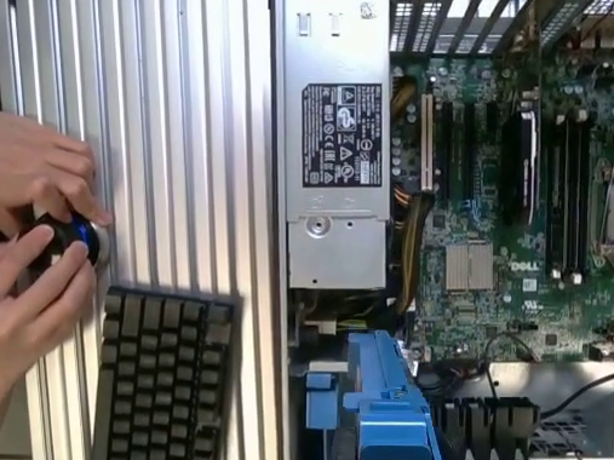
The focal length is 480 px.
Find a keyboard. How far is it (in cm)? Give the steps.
Location: (162, 413)
Edges: (97, 420), (218, 432)
Size in the image = sqrt((218 - 97)**2 + (432 - 420)**2) = 122 px
True size ~ 11.6 cm
Distance from the camera = focal length * true size / size in the image = 480 * 11.6 / 122 = 45.6 cm
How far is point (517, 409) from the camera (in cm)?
39.1
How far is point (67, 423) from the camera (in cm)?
49.4
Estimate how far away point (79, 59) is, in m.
0.46
